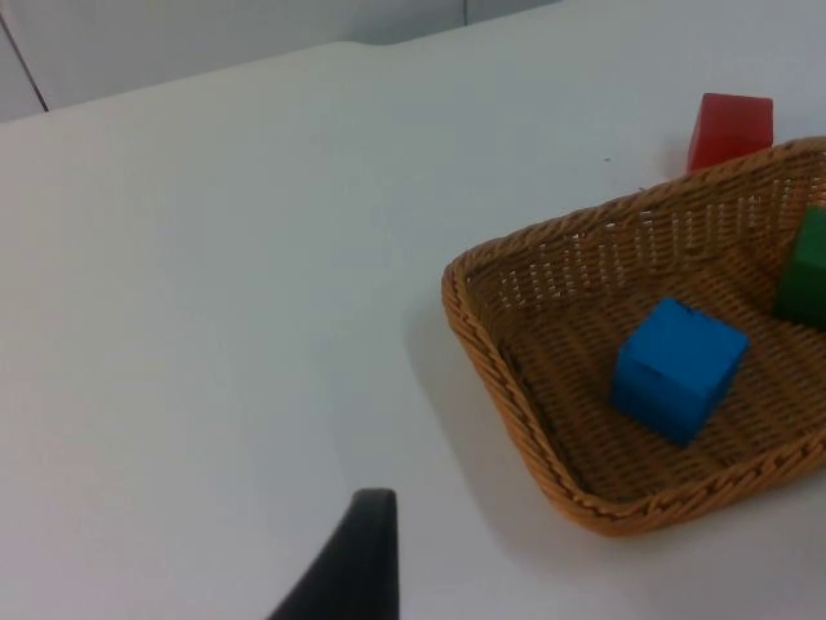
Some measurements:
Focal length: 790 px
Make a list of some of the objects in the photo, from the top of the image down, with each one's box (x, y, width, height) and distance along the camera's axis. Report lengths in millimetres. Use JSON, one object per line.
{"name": "red cube", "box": [688, 93, 85, 79], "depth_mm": 553}
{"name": "brown wicker basket", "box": [443, 138, 383, 398], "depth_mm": 499}
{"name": "blue cube", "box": [610, 298, 139, 149], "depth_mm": 412}

